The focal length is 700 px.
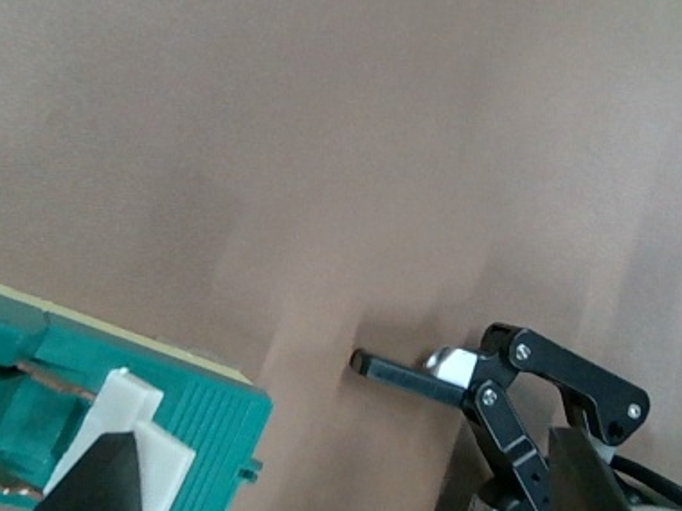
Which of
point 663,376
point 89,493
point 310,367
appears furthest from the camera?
point 663,376

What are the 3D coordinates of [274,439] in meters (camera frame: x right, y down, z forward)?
(-0.022, 0.062, 0.245)

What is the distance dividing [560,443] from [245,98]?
14.1cm

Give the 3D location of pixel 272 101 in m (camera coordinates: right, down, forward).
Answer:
(-0.022, -0.050, 0.226)

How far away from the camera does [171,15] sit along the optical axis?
0.21 m

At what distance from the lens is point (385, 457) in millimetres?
268

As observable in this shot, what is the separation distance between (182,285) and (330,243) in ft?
0.17

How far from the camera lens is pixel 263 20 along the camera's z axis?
0.22 m

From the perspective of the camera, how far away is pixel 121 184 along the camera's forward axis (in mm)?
208

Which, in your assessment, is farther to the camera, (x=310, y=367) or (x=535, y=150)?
(x=535, y=150)

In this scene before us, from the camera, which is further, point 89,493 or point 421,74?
point 421,74

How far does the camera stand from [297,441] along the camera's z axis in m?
0.25

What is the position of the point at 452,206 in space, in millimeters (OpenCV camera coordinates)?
(43, -19, 267)

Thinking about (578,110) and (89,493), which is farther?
(578,110)

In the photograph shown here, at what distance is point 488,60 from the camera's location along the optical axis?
265 millimetres

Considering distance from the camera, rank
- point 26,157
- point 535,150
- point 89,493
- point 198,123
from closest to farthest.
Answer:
point 89,493 < point 26,157 < point 198,123 < point 535,150

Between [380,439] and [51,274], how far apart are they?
5.16 inches

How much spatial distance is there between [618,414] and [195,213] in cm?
16.5

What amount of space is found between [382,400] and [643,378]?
0.15 m

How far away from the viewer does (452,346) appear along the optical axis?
0.28 metres

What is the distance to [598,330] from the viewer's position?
31.6cm

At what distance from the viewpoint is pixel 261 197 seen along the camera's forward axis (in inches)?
9.03

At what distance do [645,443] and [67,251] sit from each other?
0.927ft
